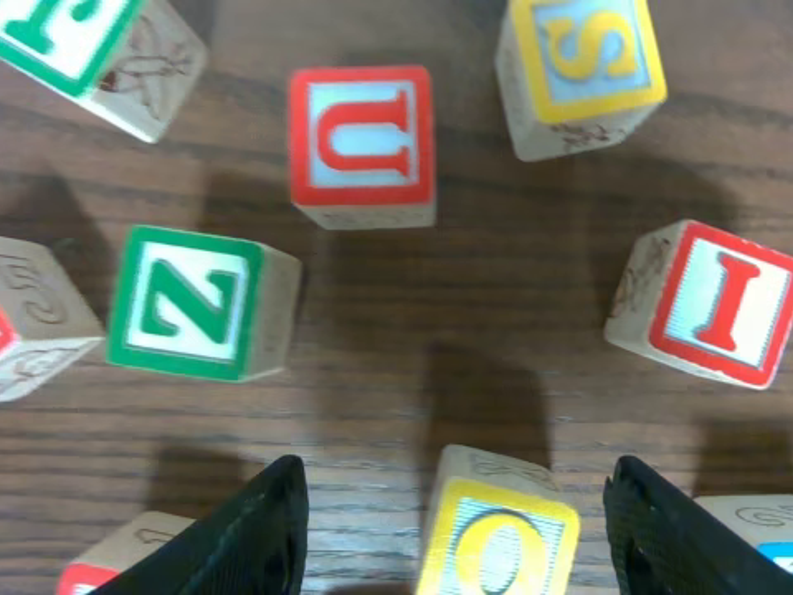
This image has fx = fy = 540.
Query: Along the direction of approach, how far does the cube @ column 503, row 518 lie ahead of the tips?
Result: 0.9 centimetres
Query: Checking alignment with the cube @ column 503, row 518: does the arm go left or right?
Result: right
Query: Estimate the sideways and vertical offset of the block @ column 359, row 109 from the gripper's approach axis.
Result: 1.9 centimetres to the left, 5.8 centimetres up
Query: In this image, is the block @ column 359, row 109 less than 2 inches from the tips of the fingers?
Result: no
